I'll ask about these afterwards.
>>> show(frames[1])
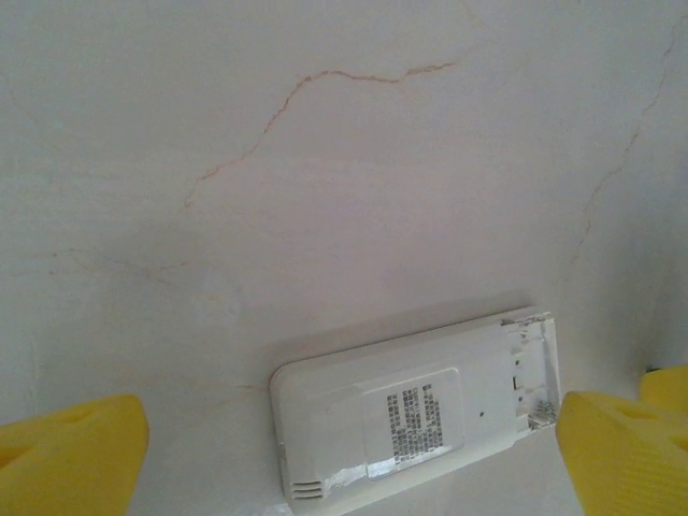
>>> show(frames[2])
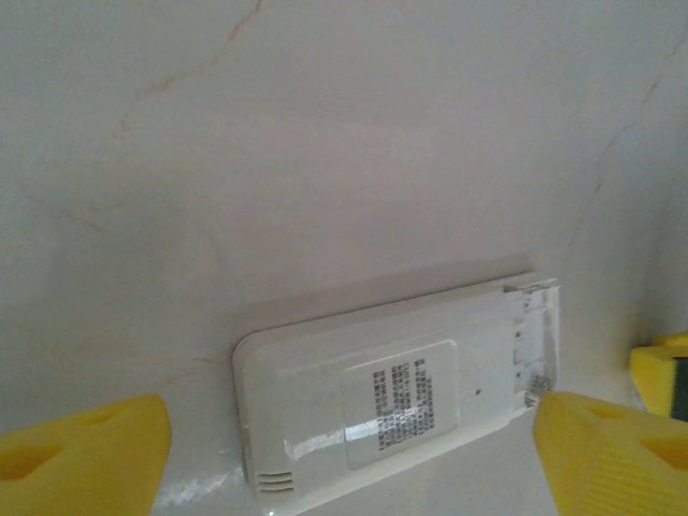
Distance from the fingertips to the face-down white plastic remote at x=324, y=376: 2.4 centimeters.
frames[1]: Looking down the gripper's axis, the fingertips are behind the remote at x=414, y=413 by 4.2 centimeters.
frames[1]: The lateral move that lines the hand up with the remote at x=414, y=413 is 2.3 centimeters right.
